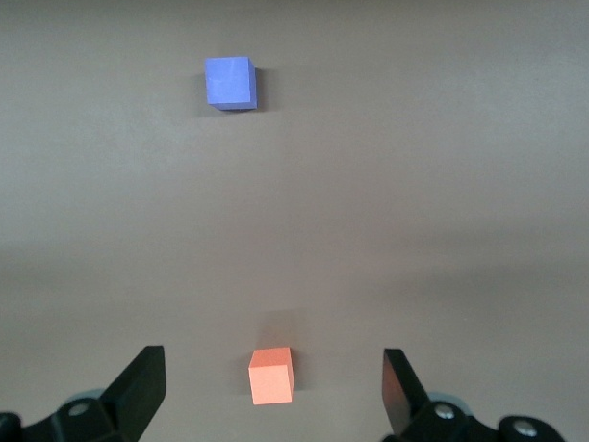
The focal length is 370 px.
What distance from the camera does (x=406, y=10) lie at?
1.760 ft

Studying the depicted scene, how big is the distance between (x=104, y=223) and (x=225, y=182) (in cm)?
21.1

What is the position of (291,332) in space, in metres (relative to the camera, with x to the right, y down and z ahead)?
(-0.005, 0.186, 0.622)

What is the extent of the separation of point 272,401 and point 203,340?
0.153m

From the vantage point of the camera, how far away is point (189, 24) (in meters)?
0.553

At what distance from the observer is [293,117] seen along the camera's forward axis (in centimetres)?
56.7

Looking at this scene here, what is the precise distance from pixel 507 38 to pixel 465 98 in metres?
0.104

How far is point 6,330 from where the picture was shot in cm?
64.2

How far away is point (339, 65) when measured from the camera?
553mm

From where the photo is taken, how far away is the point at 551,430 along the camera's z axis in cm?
9.3

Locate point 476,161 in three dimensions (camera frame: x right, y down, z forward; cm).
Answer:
(28.1, -9.2, 56.6)

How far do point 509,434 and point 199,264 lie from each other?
1.831 ft

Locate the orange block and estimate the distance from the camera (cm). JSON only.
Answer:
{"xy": [270, 375], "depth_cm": 57.5}

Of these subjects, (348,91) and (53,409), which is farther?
(53,409)

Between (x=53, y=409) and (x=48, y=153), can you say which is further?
(x=53, y=409)

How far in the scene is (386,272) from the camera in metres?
0.599

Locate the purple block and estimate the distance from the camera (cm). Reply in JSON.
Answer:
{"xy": [228, 83], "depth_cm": 50.6}

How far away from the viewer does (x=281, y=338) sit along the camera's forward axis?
624 mm

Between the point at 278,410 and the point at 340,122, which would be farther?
the point at 278,410
